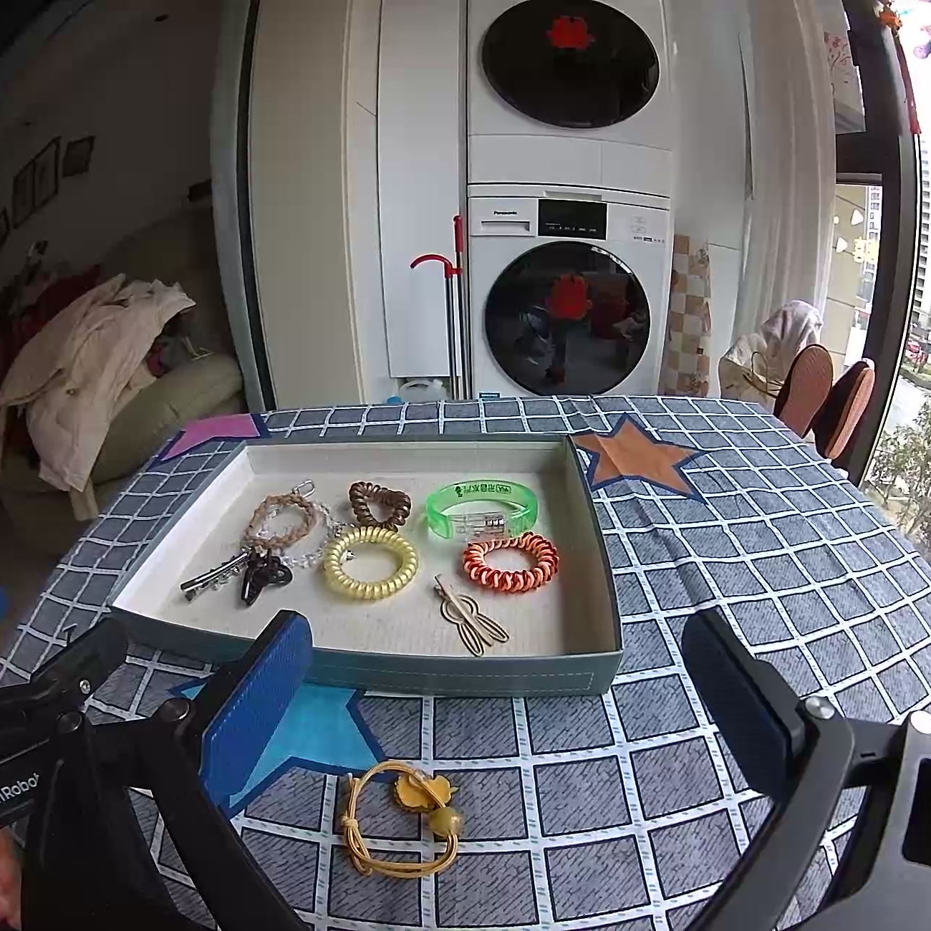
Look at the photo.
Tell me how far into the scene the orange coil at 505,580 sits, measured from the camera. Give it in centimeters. 24.5 centimeters
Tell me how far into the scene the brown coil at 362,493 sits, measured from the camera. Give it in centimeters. 30.5 centimeters
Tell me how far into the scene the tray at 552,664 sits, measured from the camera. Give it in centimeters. 17.8 centimeters
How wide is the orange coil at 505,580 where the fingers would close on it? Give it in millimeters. 55 millimeters
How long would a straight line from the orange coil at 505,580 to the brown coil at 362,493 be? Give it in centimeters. 12.7 centimeters
